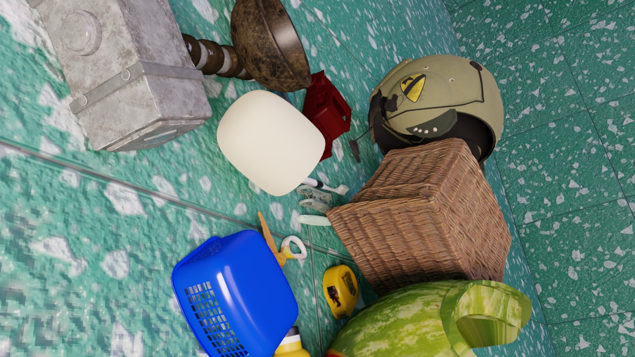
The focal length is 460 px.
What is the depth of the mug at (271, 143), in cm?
52.3
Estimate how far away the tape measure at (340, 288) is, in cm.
62.0
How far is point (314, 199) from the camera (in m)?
0.633
